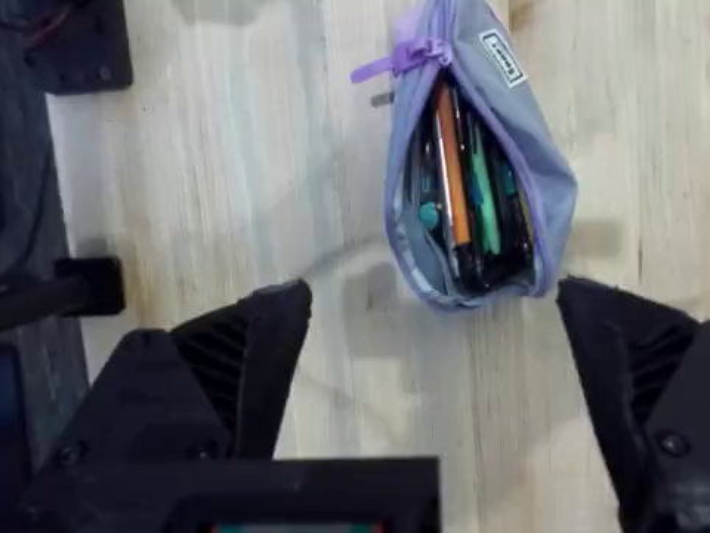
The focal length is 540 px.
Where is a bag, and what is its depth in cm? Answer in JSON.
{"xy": [478, 178], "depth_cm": 37.8}
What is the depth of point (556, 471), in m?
0.44
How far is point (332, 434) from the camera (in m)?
0.44
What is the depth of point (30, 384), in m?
1.31
